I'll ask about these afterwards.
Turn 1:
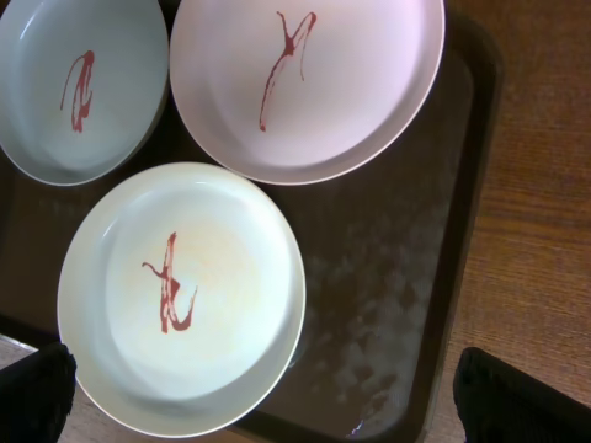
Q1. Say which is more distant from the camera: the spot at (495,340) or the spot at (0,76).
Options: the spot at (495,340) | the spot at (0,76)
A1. the spot at (0,76)

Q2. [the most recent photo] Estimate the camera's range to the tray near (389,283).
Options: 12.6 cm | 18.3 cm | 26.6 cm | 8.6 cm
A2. 26.6 cm

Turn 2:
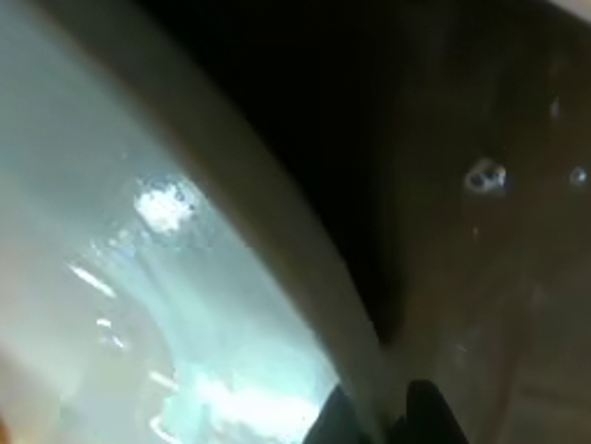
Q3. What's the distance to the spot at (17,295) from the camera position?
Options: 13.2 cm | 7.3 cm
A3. 13.2 cm

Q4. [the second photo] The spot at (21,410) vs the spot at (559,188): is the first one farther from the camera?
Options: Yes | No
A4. Yes

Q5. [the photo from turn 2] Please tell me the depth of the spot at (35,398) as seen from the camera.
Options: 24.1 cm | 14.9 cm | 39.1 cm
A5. 14.9 cm

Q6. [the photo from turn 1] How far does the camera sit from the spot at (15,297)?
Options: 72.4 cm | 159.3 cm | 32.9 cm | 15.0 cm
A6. 32.9 cm

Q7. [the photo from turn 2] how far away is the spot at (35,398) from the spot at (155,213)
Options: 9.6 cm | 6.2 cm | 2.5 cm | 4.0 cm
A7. 6.2 cm

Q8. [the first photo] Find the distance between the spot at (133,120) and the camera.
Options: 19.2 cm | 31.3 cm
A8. 31.3 cm

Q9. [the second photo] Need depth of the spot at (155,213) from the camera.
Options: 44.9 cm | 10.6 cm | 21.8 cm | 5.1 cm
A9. 10.6 cm

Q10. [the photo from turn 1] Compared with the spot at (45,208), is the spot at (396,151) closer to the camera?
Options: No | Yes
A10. Yes

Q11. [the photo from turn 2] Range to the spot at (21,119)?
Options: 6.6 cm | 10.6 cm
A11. 10.6 cm

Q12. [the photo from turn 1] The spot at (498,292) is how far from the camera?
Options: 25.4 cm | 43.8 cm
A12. 25.4 cm

